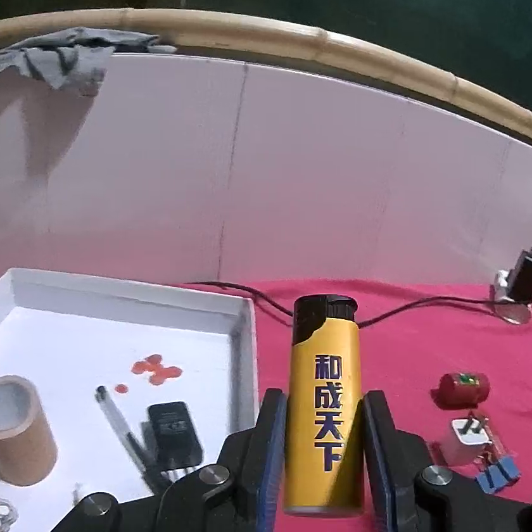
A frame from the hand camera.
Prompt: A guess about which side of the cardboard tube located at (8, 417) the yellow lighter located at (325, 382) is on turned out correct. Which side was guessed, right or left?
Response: Right

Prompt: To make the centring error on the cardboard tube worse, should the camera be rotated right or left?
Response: Right

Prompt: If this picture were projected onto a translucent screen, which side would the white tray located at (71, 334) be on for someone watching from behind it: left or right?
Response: Right

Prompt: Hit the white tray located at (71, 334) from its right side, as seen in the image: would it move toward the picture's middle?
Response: No

